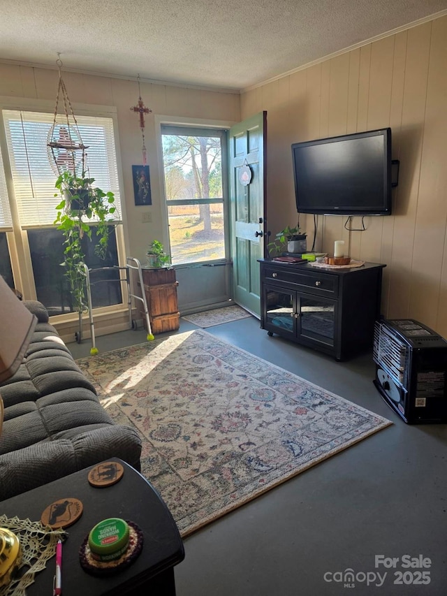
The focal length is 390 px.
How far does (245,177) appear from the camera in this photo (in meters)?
4.23

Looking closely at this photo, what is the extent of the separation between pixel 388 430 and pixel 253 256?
253 cm

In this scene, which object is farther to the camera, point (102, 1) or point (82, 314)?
point (82, 314)

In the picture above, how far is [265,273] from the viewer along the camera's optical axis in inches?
149

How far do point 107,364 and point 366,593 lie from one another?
2.54 metres

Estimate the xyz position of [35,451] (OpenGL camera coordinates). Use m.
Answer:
(-0.59, -0.48, -1.22)

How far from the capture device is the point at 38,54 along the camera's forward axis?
3.22 meters

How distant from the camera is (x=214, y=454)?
6.86ft

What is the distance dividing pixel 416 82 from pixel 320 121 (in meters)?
0.93

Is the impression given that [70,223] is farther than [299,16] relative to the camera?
Yes

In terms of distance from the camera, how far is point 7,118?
334cm

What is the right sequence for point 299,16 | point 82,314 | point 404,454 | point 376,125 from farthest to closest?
1. point 82,314
2. point 376,125
3. point 299,16
4. point 404,454

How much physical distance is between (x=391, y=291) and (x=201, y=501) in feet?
7.74

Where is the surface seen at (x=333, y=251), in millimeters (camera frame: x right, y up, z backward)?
(1054, 442, -3746)

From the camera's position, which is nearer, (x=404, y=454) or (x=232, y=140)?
(x=404, y=454)

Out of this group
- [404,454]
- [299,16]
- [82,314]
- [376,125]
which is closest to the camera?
[404,454]

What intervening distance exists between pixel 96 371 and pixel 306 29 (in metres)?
3.09

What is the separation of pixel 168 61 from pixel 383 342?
9.84ft

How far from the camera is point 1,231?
3451 mm

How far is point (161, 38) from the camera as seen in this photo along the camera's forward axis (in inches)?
116

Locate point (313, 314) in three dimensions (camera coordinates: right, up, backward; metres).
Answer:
(0.77, -0.14, -3.37)

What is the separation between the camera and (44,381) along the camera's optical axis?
2006mm

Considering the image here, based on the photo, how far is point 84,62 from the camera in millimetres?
3441
